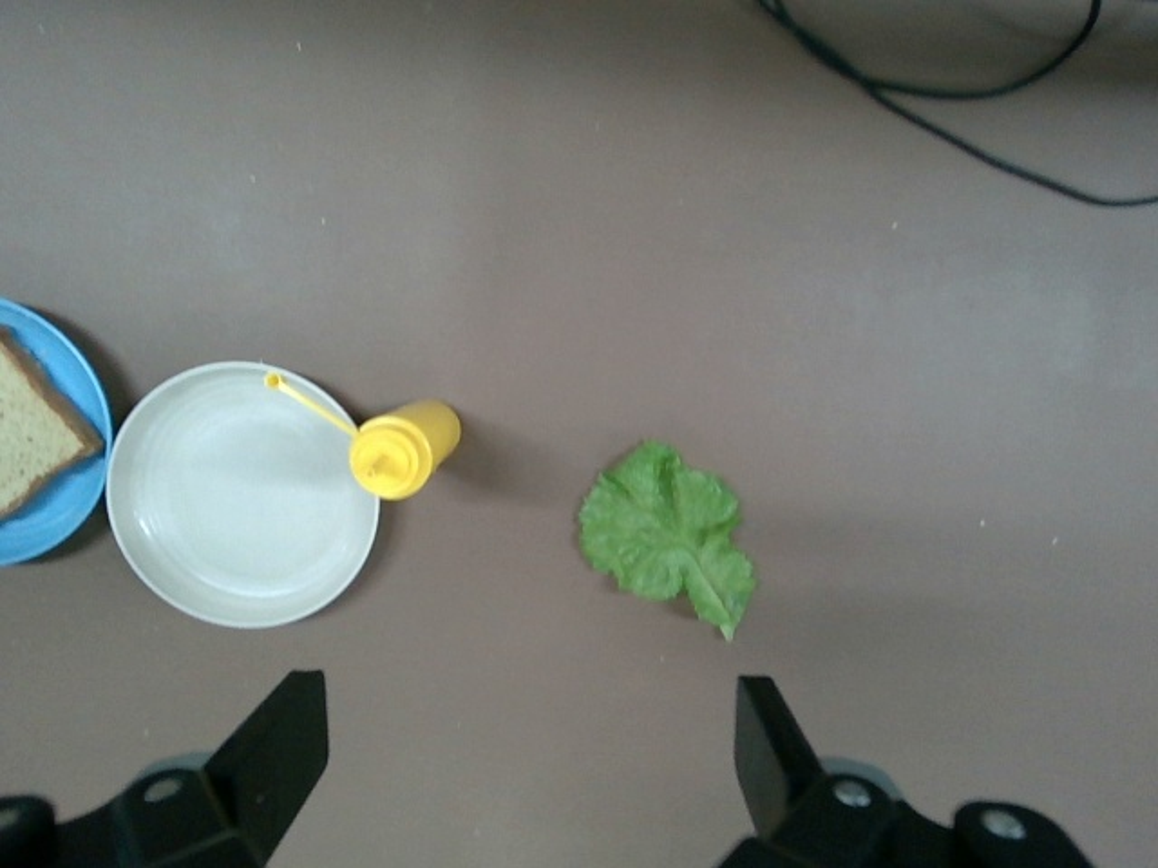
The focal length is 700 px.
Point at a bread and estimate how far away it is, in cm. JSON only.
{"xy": [24, 425], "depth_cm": 50.0}
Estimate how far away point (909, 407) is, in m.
0.552
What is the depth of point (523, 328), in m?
0.532
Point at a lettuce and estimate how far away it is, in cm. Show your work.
Position in the image: (666, 532)
Edge pixels: (589, 492), (753, 568)
Apparent size = √((753 - 589)² + (568 - 492)²) = 181 px
Physical size ≈ 14.4 cm
Distance from the camera = focal length · physical size / apparent size = 700 · 14.4 / 181 = 55.7 cm
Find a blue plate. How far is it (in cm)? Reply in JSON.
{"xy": [62, 509], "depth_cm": 52.5}
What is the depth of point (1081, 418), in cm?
55.9
